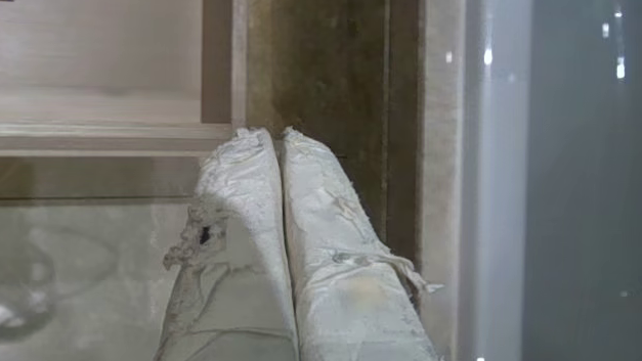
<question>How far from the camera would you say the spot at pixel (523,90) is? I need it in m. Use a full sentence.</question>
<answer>From the lens, the spot at pixel (523,90) is about 0.706 meters away.</answer>
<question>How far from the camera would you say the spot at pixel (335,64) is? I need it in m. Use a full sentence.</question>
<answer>From the lens, the spot at pixel (335,64) is about 0.824 meters away.</answer>
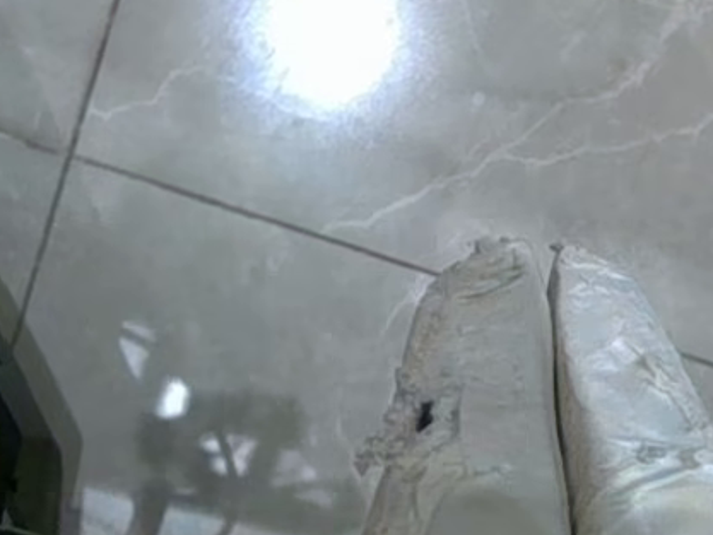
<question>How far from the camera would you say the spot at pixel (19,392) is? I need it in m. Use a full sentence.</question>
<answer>From the lens, the spot at pixel (19,392) is about 0.517 meters away.</answer>
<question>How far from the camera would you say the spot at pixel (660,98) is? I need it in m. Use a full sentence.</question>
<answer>From the lens, the spot at pixel (660,98) is about 0.709 meters away.</answer>
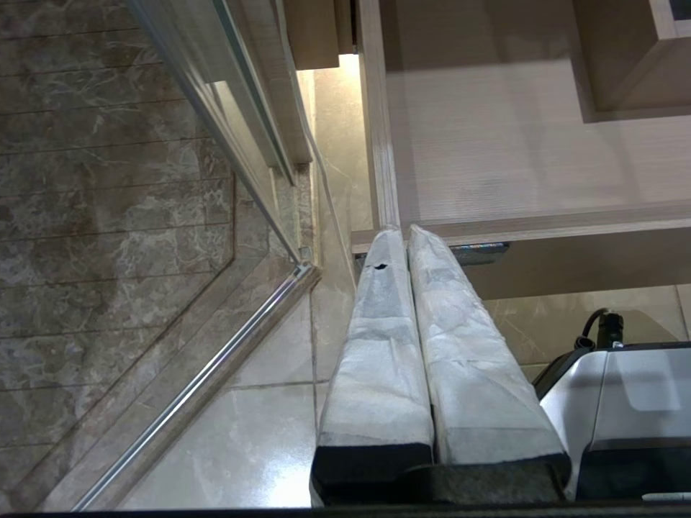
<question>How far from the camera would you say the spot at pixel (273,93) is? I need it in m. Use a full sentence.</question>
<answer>From the lens, the spot at pixel (273,93) is about 0.529 meters away.</answer>
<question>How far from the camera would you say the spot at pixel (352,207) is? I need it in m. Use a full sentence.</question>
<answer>From the lens, the spot at pixel (352,207) is about 0.741 meters away.</answer>
